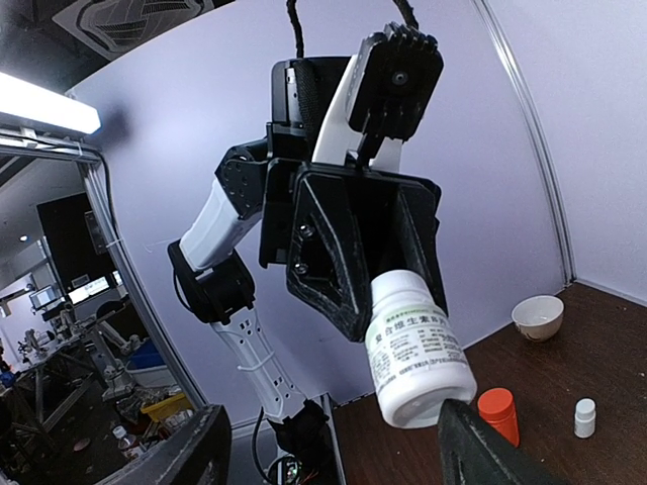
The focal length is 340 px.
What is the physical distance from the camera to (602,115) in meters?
0.510

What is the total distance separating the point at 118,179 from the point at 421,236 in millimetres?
718

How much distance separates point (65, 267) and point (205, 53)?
590 millimetres

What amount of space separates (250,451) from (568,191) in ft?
3.170

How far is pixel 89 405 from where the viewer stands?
291.0 cm

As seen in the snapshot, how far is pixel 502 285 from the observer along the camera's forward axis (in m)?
0.780

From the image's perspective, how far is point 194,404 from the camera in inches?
28.34

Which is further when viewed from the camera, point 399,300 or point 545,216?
point 545,216

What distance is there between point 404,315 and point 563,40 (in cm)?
75.8

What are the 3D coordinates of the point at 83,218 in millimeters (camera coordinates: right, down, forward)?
(-620, -54, 716)

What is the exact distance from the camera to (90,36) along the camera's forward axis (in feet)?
5.468

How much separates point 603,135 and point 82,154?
1.067 m

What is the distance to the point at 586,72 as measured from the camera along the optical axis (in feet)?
1.631

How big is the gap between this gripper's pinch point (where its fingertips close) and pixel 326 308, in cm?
6.0

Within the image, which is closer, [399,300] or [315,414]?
[399,300]

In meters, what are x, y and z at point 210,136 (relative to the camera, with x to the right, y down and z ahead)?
(-0.243, -0.213, 0.659)

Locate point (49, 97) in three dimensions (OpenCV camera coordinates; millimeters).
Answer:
(-444, -226, 386)

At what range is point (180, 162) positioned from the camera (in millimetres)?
659

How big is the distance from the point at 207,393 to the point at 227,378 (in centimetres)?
7.3

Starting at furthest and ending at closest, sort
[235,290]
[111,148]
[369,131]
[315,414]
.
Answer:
1. [111,148]
2. [315,414]
3. [235,290]
4. [369,131]

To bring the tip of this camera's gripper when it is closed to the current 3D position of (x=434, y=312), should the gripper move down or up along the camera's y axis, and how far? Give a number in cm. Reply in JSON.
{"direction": "up", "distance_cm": 3.1}

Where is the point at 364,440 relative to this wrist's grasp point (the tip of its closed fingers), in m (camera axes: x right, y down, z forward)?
(0.067, 0.326, 0.483)

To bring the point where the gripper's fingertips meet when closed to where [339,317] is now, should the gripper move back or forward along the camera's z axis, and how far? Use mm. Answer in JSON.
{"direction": "forward", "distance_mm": 39}

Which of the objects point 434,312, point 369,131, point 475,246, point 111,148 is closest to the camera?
point 434,312

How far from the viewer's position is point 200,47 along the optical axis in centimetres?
62.6

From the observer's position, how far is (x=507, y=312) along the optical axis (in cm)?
79.2

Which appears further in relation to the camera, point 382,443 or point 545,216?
point 545,216
